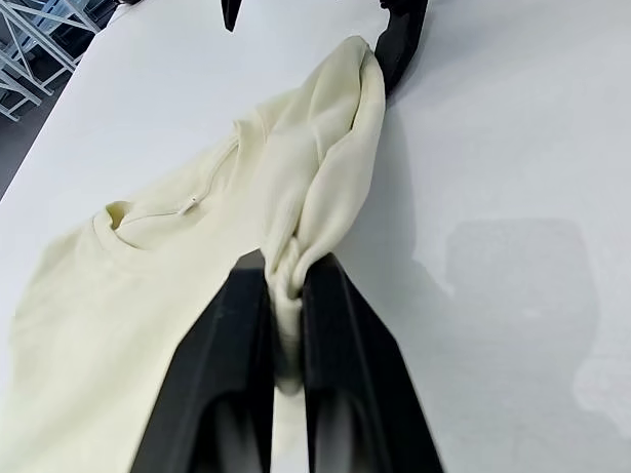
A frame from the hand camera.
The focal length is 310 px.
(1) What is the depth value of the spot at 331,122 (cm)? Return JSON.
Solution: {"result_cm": 13.7}
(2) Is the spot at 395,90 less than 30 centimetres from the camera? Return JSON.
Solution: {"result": true}
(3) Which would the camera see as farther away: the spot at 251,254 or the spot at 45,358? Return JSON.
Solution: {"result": "spot at 45,358"}
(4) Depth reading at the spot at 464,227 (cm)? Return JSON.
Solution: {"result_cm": 14.2}
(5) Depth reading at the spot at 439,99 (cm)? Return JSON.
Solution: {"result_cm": 18.6}
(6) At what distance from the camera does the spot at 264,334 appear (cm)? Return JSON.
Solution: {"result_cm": 6.3}
